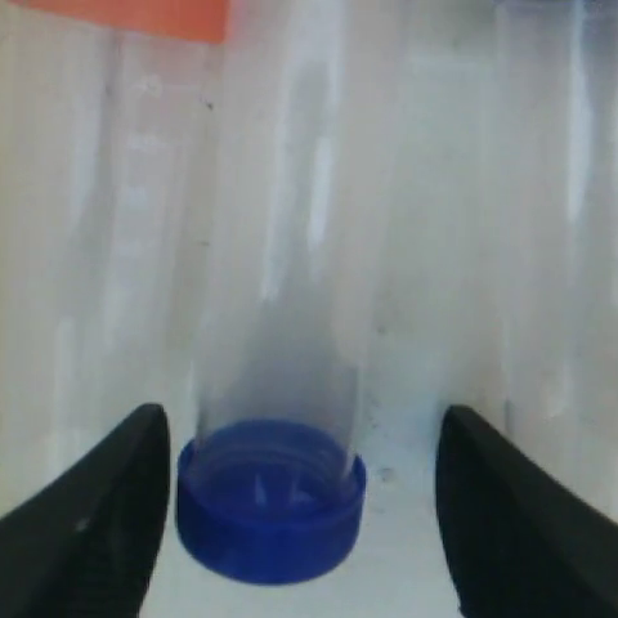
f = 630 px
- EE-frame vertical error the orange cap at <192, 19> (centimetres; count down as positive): -7.6
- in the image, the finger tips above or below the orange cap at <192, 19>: below
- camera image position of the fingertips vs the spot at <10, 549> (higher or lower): higher
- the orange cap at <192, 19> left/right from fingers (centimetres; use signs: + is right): -1.9
